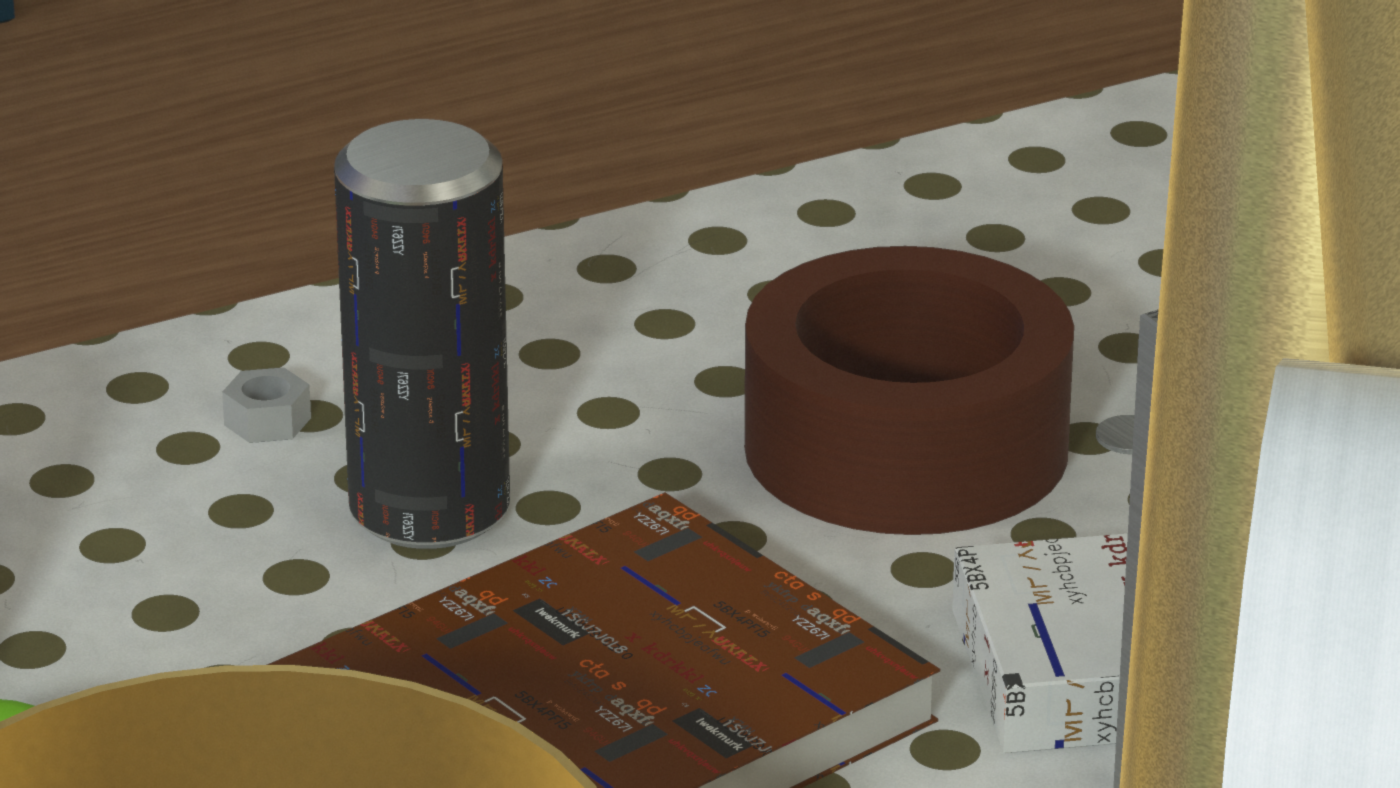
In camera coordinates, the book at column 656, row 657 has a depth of 1.43 m.
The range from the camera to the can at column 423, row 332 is 1.48 m.
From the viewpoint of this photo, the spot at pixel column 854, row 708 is 1.41 m away.
